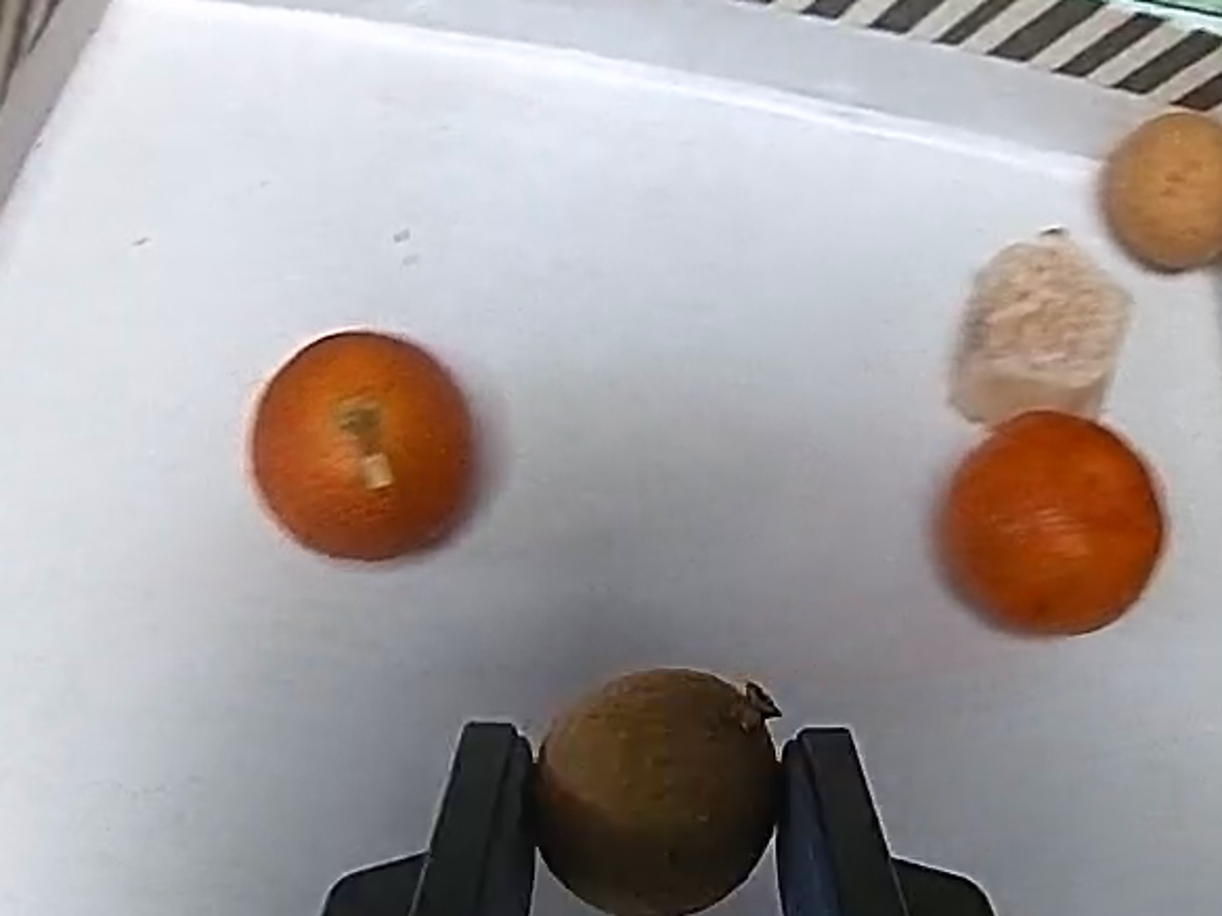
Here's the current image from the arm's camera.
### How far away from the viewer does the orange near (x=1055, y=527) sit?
17.3 cm

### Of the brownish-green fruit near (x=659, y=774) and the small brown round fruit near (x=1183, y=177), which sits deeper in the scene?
The small brown round fruit

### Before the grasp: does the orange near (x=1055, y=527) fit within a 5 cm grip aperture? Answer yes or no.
Yes

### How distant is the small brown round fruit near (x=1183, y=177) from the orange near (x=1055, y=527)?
7.8 cm

